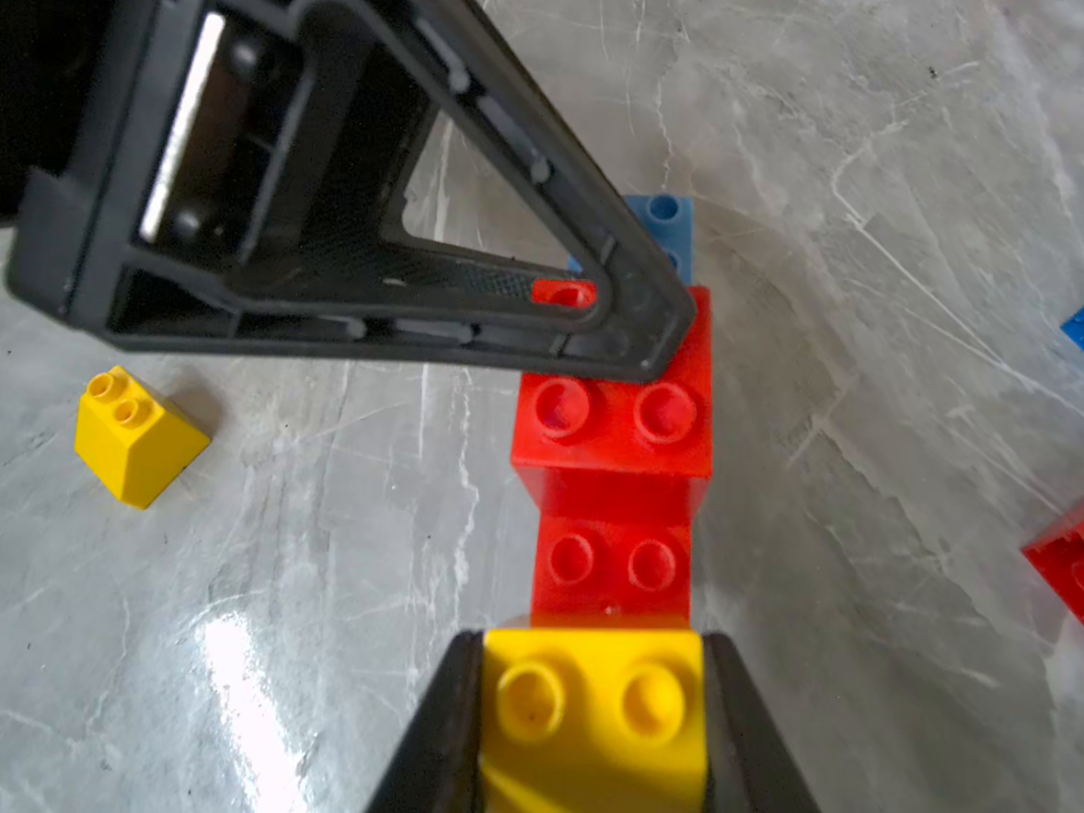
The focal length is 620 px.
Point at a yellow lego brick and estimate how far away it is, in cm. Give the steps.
Position in the image: (139, 440)
Opposite edges: (98, 476), (157, 401)
Size in pixels = sqrt((157 - 98)^2 + (476 - 401)^2) = 95 px
Physical size ≈ 3.5 cm
Depth = focal length * physical size / size in pixels = 620 * 3.5 / 95 = 22.8 cm
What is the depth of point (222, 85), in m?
0.075
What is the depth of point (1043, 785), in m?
0.181
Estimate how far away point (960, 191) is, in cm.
28.7
